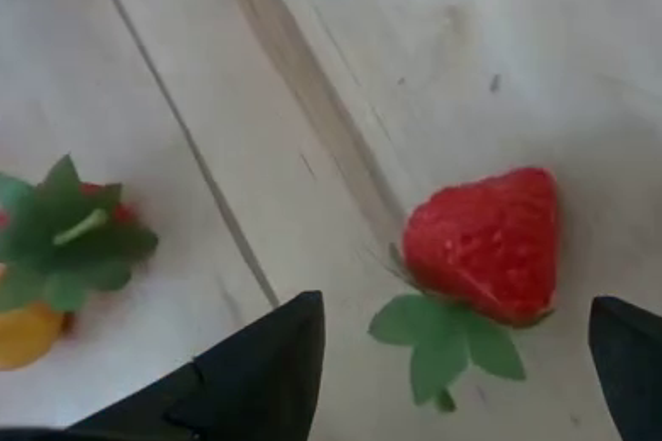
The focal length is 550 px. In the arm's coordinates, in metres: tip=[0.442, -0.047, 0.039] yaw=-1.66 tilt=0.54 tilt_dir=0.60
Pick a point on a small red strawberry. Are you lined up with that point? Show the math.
Small red strawberry: at (488, 241)
Spot straight below the gripper: (459, 316)
Error right in the picture ≈ 0.008 m
Error up in the picture ≈ 0.015 m
Picture right, in the arm's axes = (cos(yaw), sin(yaw)) = (cos(-1.66), sin(-1.66)) = (-0.089, -0.996)
Picture up, in the arm's axes = (-sin(yaw), cos(yaw)) = (0.996, -0.089)
Move = error right × picture right + error up × picture up = 0.008 × (-0.089, -0.996) + 0.015 × (0.996, -0.089) = (0.014, -0.009) m
Goal = tip + move = (0.442, -0.047) + (0.014, -0.009) = (0.456, -0.056) m
Length of the move = √(0.014² + (-0.009)²) = 0.017 m
Lined up (within 0.02 m)? 0.017 < 0.02, so yes
